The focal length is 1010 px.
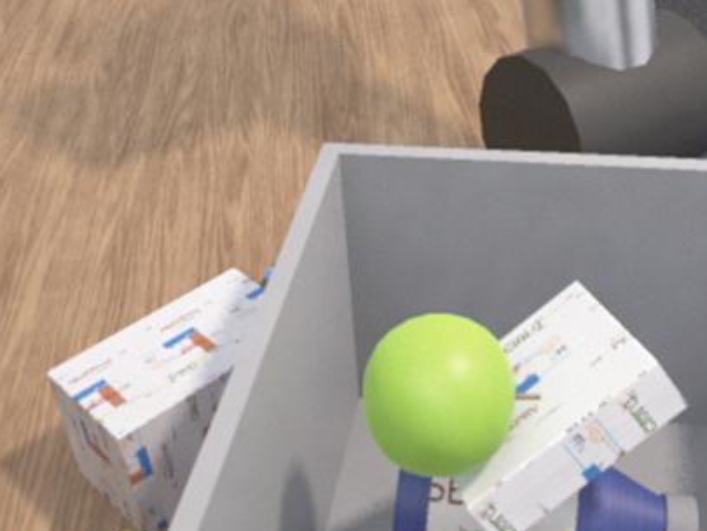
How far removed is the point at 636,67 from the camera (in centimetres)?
61.4

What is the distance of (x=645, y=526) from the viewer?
0.428 m

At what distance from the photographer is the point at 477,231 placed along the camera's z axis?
0.507 m

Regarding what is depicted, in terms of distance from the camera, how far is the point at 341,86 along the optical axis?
92.0 cm

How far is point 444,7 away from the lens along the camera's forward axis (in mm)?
1047

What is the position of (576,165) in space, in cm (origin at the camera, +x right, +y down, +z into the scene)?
(10.5, -4.7, 47.4)

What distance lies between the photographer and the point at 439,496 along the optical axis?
433 millimetres

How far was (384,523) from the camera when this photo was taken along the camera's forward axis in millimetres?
520

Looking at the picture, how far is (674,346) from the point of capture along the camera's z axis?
0.528 meters

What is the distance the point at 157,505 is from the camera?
1.701ft

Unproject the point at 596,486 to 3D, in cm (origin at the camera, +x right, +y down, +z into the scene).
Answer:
(10.5, 9.6, 43.0)

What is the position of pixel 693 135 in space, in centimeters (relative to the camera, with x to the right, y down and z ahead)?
(21.6, -8.3, 63.7)
